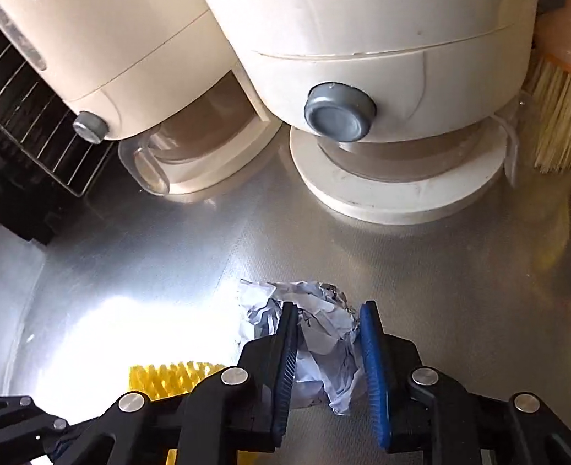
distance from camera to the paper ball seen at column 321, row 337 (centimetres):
12.3
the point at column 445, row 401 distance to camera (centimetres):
6.5
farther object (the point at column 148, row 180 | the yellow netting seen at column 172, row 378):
point at column 148, row 180
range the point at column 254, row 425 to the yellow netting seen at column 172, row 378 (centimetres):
9.0
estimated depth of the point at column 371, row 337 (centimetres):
9.7
